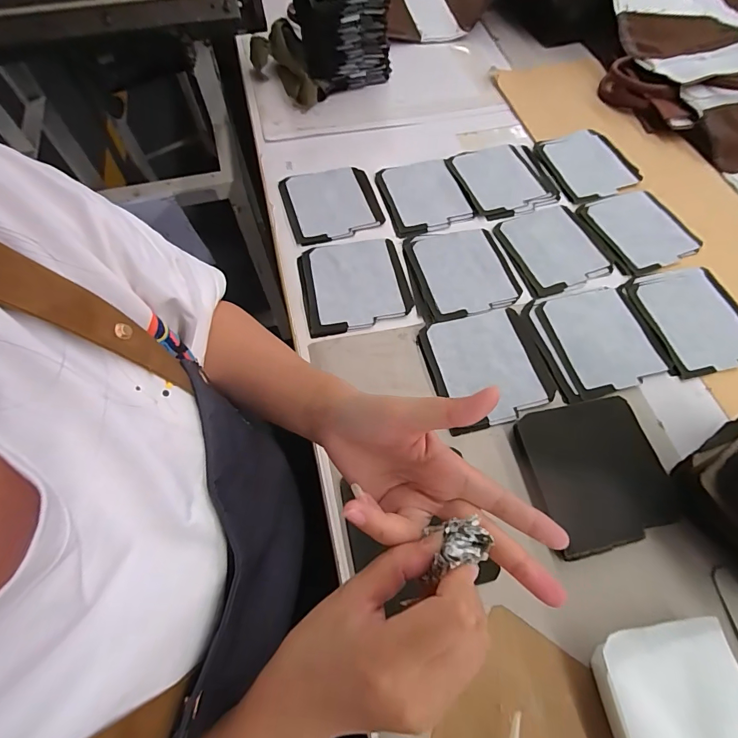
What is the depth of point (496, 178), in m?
0.62
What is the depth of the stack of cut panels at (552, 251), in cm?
56.5
